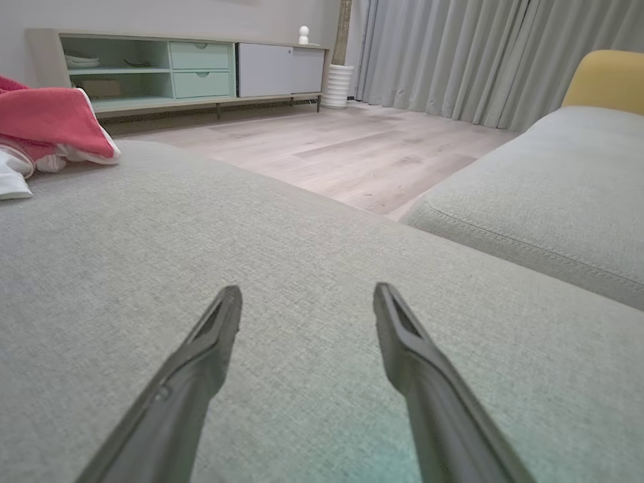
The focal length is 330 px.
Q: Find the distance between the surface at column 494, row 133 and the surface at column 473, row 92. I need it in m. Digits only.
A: 0.57
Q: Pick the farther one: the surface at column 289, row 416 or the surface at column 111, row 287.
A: surface at column 111, row 287
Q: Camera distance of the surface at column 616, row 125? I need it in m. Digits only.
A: 1.21
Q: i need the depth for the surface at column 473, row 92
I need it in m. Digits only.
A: 3.21
